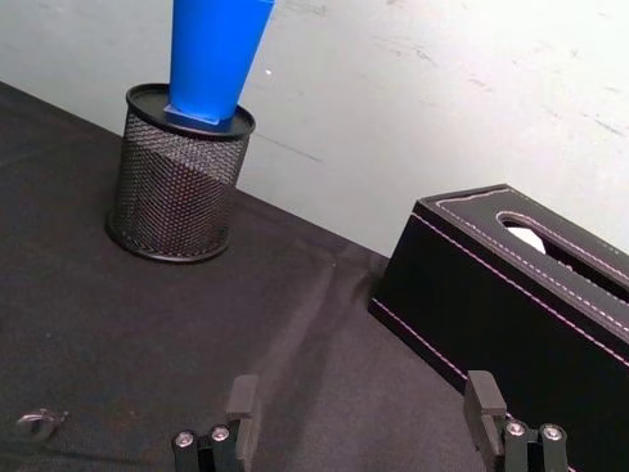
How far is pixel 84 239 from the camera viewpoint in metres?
0.341

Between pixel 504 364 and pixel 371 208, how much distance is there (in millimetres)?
429

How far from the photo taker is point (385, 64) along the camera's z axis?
0.627 meters

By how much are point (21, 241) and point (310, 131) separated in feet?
1.455

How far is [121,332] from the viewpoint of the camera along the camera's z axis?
0.283 meters

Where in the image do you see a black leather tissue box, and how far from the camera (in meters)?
(558, 291), 0.273 meters

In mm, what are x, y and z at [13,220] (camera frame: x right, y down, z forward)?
(-199, -10, 336)

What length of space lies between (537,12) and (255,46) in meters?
0.385

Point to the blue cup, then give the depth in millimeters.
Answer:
[215, 45], 303 millimeters

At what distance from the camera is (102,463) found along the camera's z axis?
21.8cm

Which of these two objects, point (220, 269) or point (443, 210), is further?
point (220, 269)

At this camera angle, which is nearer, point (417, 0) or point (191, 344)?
point (191, 344)

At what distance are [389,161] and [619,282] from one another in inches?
15.36

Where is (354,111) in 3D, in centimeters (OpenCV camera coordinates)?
(5.3, -16.5, 66.5)

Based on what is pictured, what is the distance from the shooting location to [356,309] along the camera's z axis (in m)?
0.367

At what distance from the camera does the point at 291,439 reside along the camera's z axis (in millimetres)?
258

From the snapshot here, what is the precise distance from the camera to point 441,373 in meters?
0.332

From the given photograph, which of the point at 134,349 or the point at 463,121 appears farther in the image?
the point at 463,121

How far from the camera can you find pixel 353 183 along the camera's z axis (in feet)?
2.314
